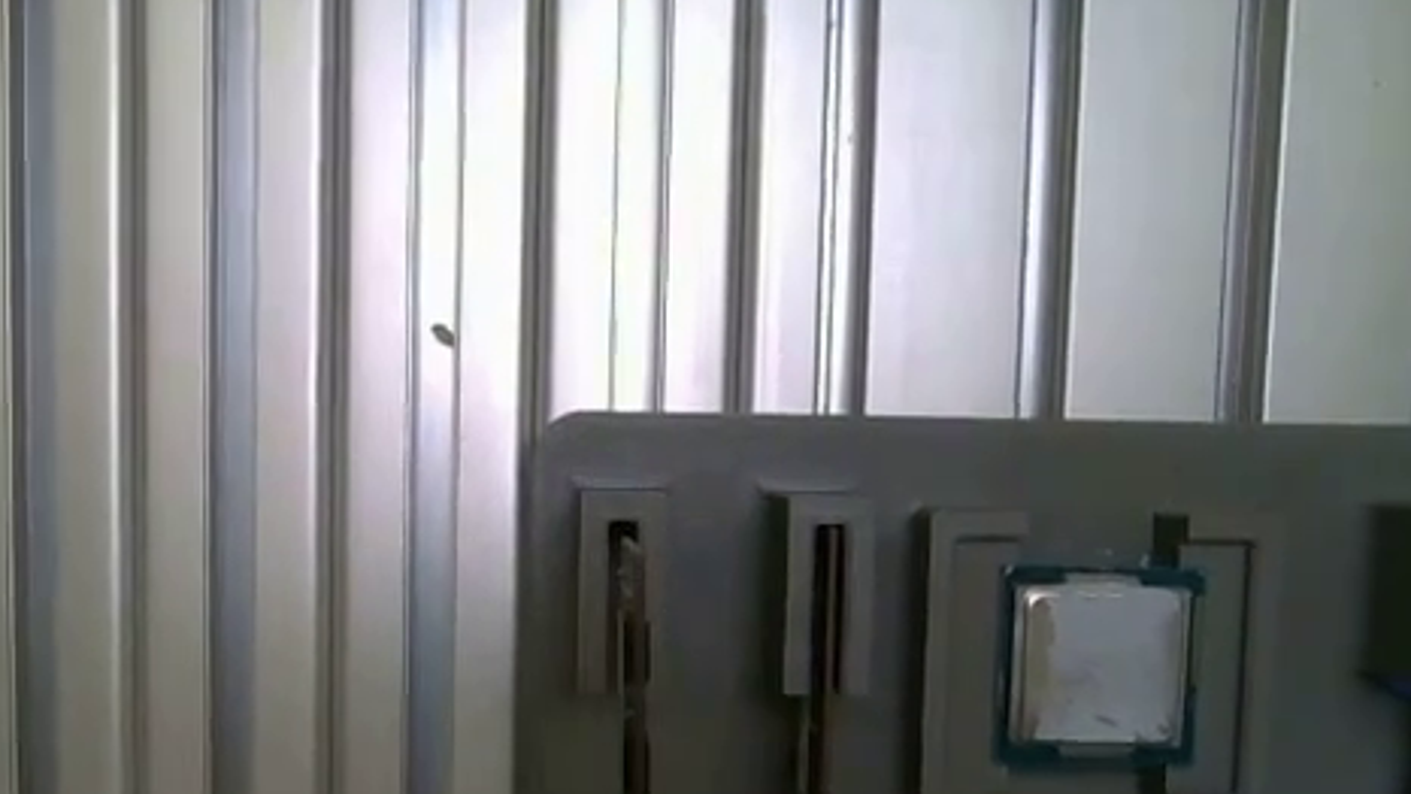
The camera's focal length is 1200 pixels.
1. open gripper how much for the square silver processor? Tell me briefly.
Around 3.2 cm, I'd say.
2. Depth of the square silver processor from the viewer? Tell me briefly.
About 21.7 cm from the camera.
